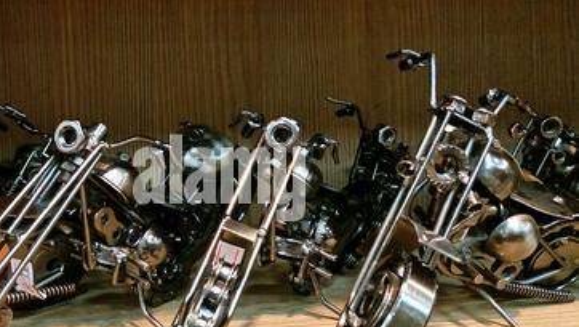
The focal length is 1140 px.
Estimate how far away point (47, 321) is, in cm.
44.4
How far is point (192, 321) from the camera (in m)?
0.383
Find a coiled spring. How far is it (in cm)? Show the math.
Location: (47, 292)
Opposite edges: (7, 300), (75, 289)
Size in the image = sqrt((75 - 7)^2 + (300 - 289)^2) = 69 px
True size ≈ 2.8 cm
Depth = focal length * true size / size in the image = 1140 * 2.8 / 69 = 46.3 cm
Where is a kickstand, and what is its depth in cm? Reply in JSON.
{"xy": [495, 305], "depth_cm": 43.5}
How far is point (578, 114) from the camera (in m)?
0.546
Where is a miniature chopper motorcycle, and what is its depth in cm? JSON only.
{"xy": [23, 242], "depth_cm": 39.0}
